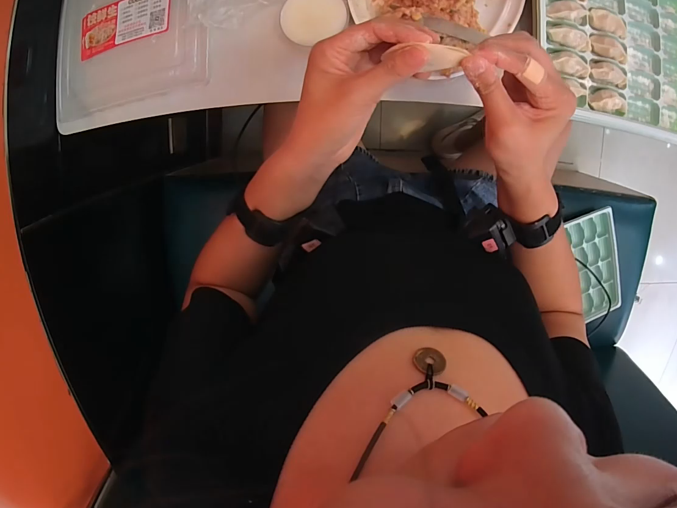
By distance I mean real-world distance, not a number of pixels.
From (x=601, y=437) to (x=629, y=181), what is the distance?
135.4cm

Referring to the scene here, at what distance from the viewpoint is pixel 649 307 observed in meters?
1.351

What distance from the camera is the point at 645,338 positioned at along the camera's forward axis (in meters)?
1.410

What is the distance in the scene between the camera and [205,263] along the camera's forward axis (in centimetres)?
38.9

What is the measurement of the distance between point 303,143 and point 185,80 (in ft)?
0.823

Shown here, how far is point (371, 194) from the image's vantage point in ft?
1.836

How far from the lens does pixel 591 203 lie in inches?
28.04

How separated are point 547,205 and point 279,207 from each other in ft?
0.798

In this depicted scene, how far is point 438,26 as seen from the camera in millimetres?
330

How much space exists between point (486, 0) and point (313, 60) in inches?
10.30

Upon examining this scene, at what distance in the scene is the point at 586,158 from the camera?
1.108m

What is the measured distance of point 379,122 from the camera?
1.116m

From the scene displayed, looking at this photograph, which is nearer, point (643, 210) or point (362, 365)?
point (362, 365)

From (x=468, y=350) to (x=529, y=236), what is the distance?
0.151 meters

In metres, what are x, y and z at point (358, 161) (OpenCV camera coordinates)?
(0.033, -0.164, 0.651)

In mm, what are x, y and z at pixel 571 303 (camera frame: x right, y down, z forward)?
(265, 56, 365)

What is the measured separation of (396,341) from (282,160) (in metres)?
0.165

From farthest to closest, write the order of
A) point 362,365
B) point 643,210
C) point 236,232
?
point 643,210 → point 236,232 → point 362,365

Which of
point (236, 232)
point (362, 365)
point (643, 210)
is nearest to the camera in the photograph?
point (362, 365)

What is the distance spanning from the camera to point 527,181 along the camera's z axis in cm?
27.6

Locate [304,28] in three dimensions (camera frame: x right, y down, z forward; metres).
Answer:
(-0.044, -0.246, 0.354)
